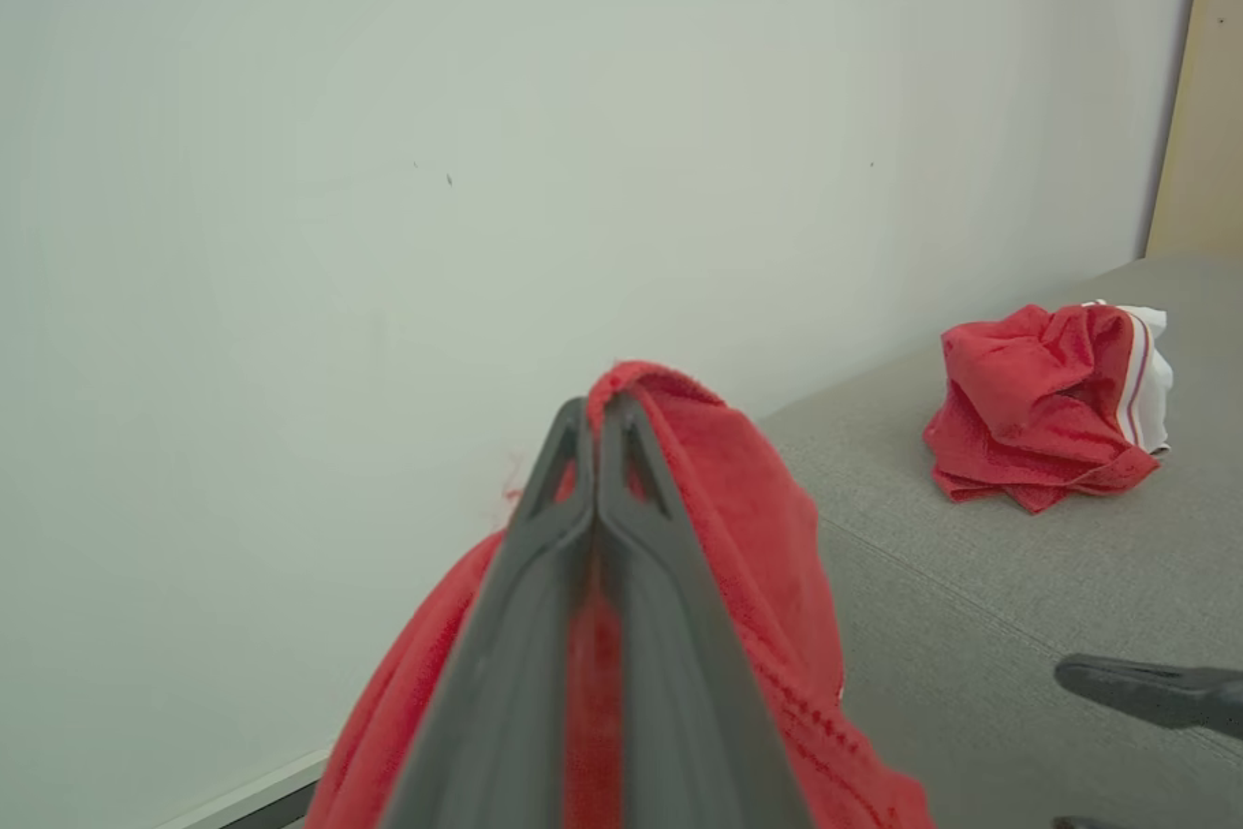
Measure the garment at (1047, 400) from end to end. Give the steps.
True size ≈ 14.5 cm
Edge pixels: (1044, 311), (1052, 503)
Size in pixels = √((1052 - 1044)² + (503 - 311)²) = 192 px
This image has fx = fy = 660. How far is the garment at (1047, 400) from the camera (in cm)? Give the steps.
Depth = focal length · true size / size in pixels = 660 · 14.5 / 192 = 49.8 cm
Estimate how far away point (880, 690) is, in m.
0.48
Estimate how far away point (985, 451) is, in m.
0.48
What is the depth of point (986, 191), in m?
0.97
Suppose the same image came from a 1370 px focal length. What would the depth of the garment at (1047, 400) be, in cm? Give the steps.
Depth = focal length · true size / size in pixels = 1370 · 14.5 / 192 = 103.5 cm
